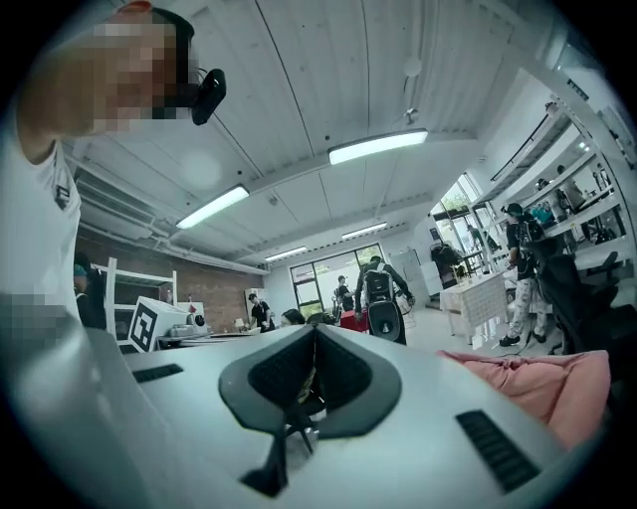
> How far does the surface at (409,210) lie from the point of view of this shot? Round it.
3.6 m
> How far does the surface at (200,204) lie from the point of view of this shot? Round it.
2.0 m
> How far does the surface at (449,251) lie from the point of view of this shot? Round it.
4.0 m
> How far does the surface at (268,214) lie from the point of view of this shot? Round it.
2.8 m
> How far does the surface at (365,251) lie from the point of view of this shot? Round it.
4.6 m
